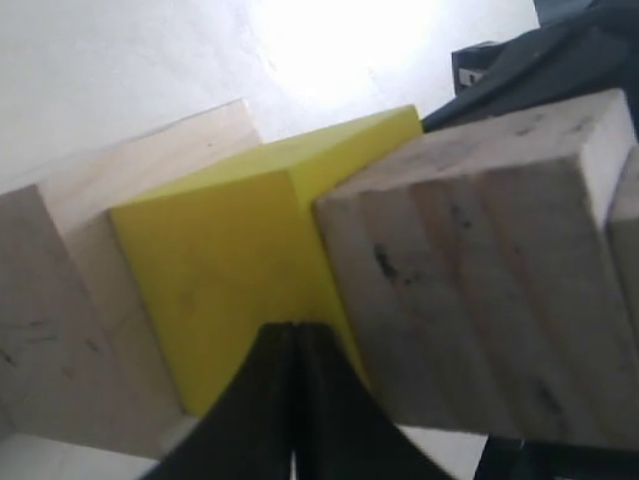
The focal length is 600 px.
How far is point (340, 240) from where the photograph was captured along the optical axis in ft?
0.392

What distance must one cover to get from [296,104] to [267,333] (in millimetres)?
253

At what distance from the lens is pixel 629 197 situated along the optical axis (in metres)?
0.098

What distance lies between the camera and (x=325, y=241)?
0.399 feet

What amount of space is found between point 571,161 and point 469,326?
36 mm

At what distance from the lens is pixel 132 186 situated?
0.158 meters

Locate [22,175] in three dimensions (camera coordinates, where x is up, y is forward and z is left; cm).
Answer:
(2.3, 21.1, 10.6)

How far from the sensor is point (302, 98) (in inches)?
13.79

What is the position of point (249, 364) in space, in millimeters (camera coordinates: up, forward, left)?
(-20, 98, 11)

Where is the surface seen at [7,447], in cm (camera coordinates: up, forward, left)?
(-6.9, 20.2, 10.3)

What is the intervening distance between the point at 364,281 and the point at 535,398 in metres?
0.037

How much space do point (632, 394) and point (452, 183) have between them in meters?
0.044

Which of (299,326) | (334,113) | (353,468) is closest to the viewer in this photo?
(353,468)

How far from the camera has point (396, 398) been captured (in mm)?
128

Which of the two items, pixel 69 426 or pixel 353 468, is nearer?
pixel 353 468

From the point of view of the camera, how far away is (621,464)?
486mm

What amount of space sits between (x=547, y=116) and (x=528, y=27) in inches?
26.81

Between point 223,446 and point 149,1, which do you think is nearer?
point 223,446

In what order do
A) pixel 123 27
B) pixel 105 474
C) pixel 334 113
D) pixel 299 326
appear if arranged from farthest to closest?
pixel 334 113 → pixel 123 27 → pixel 105 474 → pixel 299 326

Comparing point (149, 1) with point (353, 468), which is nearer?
point (353, 468)

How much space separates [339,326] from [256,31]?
0.786 feet

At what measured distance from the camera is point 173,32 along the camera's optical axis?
0.274 m

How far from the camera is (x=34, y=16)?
8.65 inches
